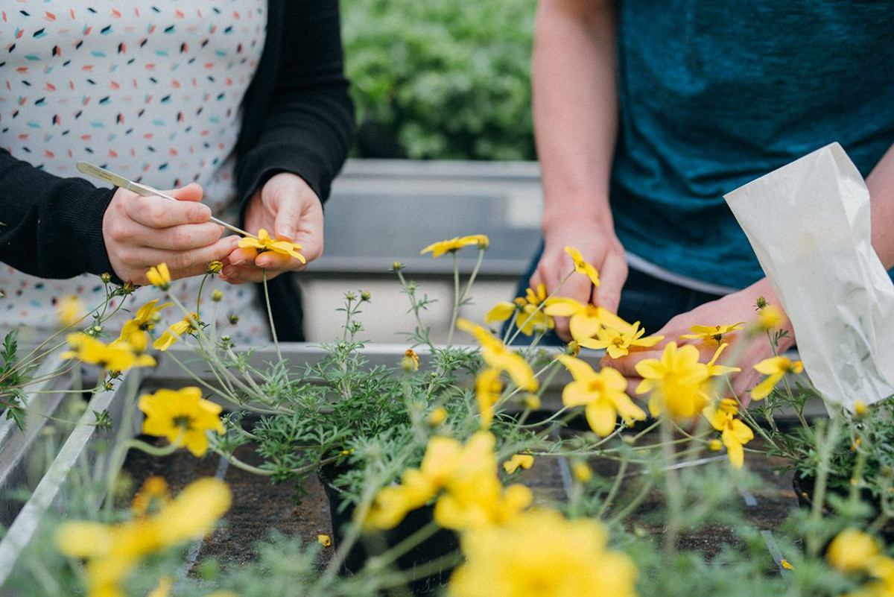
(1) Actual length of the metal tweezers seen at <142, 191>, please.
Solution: ~0.138 m.
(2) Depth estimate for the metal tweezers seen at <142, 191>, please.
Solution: ~0.862 m.
